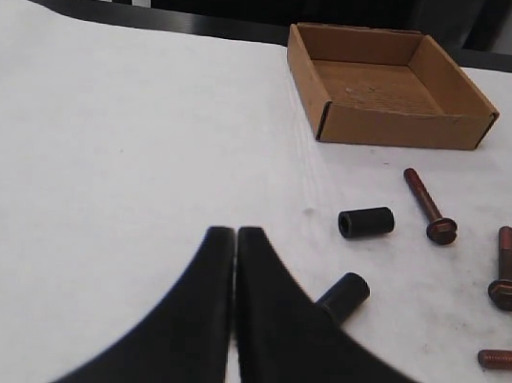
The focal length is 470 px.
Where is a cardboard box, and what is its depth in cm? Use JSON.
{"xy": [376, 87], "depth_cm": 49.3}
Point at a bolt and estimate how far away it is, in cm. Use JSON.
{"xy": [441, 231], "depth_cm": 31.8}
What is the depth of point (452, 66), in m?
0.466
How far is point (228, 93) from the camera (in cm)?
44.8
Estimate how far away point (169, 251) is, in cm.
29.0
